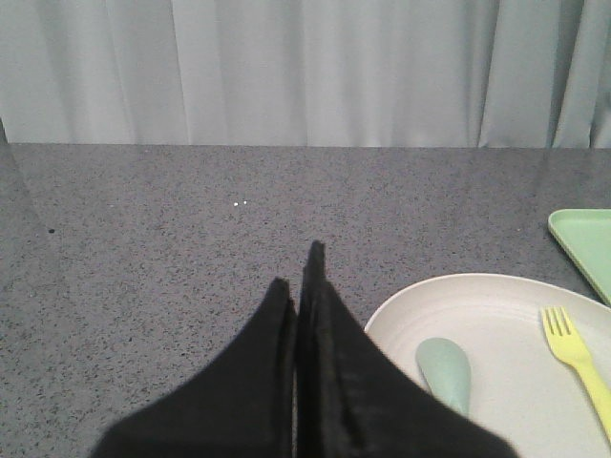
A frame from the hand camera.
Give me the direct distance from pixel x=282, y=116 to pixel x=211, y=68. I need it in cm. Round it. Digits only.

12

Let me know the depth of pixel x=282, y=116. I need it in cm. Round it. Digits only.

70

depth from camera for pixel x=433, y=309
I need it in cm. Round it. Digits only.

39

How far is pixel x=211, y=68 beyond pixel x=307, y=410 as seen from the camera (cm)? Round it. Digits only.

58

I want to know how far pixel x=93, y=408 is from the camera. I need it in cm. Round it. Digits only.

32

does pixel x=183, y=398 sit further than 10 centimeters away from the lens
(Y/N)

N

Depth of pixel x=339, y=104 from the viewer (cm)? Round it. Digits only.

69

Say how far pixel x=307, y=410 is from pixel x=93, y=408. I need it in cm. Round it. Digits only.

29

